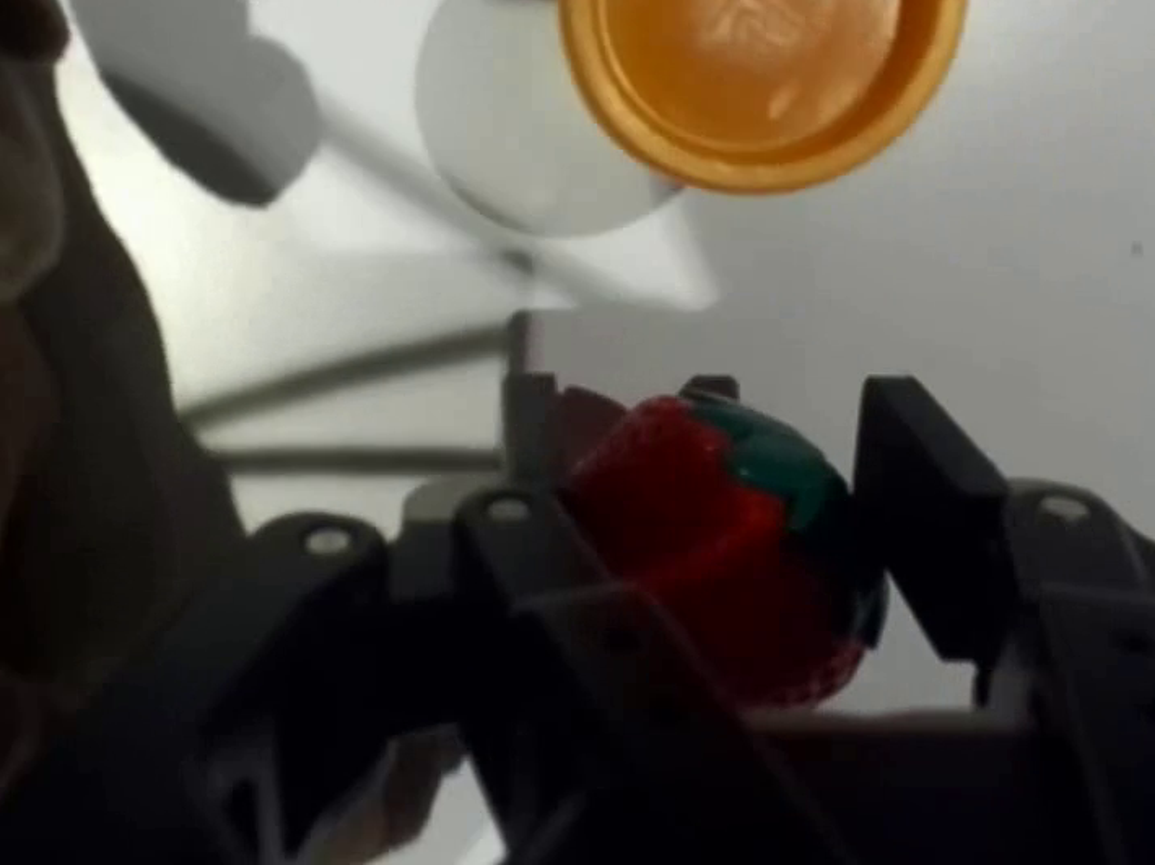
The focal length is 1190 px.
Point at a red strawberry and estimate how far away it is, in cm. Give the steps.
Position in the image: (687, 524)
Opposite edges: (625, 414), (857, 664)
Apparent span = sqrt((857 - 625)**2 + (664 - 414)**2) = 341 px
True span ~ 4.2 cm
Distance = focal length * true span / apparent span = 1190 * 4.2 / 341 = 14.7 cm
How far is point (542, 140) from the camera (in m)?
0.205
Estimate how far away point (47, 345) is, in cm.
20.9
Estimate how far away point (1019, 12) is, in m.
0.204
